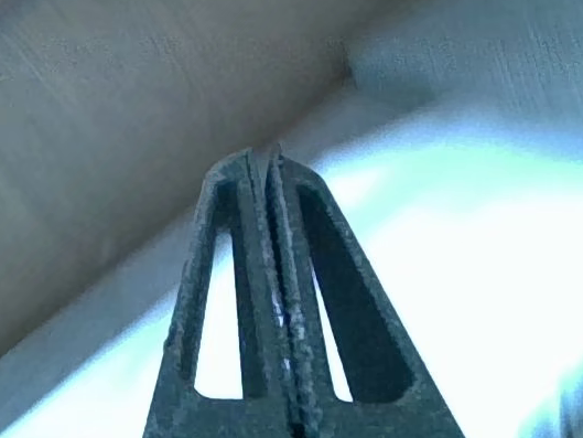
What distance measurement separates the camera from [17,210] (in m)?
0.79

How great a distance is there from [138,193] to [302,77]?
0.794 ft

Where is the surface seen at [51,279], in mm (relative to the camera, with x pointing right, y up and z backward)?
(-288, -74, -816)

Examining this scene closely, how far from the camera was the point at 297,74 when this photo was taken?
0.86 m

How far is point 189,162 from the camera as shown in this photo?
0.84m

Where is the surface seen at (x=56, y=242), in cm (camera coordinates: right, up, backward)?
(-27.9, -2.9, -80.9)

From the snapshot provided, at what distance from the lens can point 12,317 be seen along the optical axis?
807 mm

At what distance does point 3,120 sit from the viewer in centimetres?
76.4

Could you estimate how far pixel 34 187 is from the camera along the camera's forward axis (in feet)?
2.59

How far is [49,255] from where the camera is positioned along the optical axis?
2.653 feet

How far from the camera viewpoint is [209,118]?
836 mm

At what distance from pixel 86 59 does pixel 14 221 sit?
0.676 ft

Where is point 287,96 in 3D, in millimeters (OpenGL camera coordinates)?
(-9, 147, -857)

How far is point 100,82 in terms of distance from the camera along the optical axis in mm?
789
